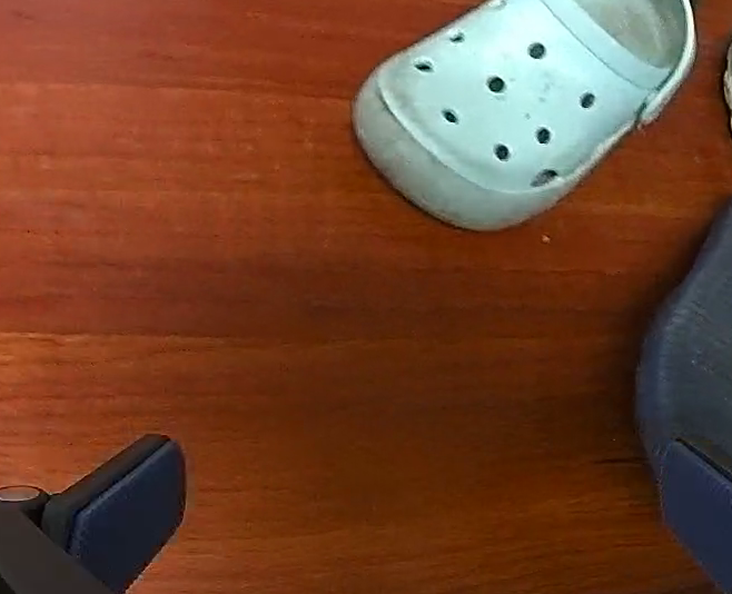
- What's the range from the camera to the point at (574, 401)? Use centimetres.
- 30.7 centimetres
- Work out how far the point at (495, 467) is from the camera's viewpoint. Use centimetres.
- 29.0 centimetres
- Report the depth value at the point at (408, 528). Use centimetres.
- 27.4 centimetres
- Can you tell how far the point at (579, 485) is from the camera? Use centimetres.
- 29.5 centimetres
